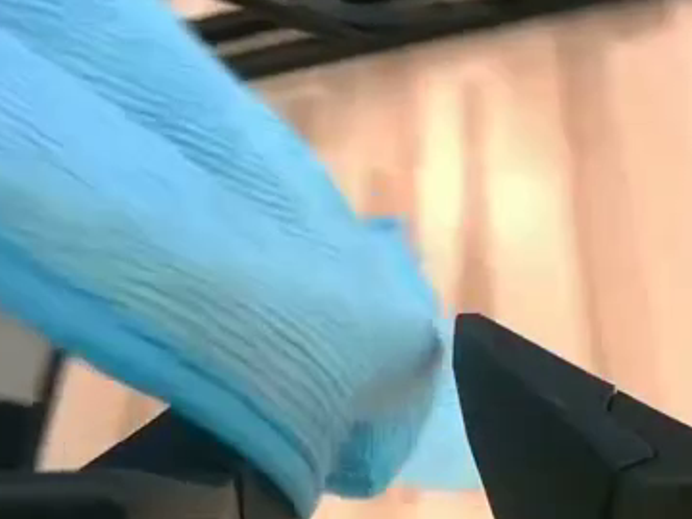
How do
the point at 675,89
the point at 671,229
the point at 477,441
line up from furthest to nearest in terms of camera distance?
the point at 675,89 → the point at 671,229 → the point at 477,441

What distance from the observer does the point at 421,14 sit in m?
0.466

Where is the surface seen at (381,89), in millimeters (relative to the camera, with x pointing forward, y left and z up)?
(477, -27, 131)

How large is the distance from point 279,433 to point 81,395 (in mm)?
428

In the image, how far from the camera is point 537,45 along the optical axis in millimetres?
442

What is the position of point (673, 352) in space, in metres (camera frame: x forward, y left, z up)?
(0.329, -0.171, -0.048)

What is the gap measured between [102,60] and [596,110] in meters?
0.393

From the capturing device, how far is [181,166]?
0.072 meters

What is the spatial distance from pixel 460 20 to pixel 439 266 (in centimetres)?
19.5

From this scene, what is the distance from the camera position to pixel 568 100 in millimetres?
414

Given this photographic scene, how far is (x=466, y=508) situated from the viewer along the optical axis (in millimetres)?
334

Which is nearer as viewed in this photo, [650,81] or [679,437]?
[679,437]

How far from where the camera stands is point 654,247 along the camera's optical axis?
35.5 centimetres

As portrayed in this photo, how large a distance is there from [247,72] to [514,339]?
47.6 centimetres

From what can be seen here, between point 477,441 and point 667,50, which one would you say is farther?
point 667,50

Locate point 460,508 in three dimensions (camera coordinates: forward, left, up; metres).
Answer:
(0.335, -0.060, -0.131)

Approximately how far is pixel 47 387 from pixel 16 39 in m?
0.465

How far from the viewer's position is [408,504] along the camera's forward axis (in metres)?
0.344

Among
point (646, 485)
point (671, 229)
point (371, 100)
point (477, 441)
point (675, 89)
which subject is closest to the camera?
point (646, 485)

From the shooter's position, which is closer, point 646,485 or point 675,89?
point 646,485

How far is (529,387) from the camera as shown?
0.078 meters

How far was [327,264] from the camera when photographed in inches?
3.42

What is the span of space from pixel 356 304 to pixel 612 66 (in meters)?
0.392
